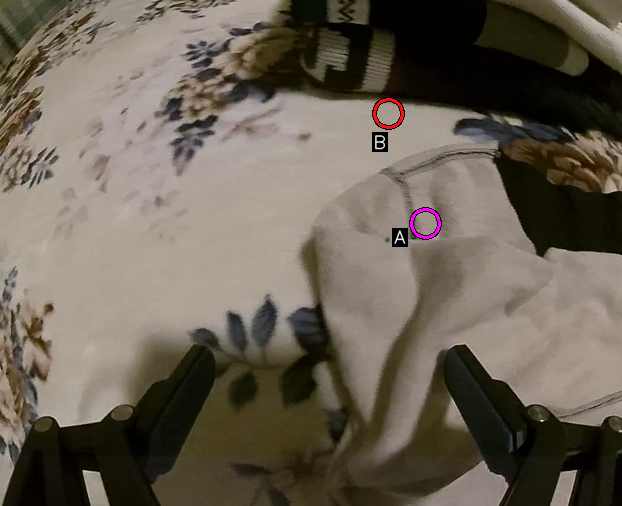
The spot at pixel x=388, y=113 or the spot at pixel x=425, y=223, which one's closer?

spot at pixel x=425, y=223

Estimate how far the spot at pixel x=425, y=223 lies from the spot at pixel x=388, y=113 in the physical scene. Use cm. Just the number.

9.4

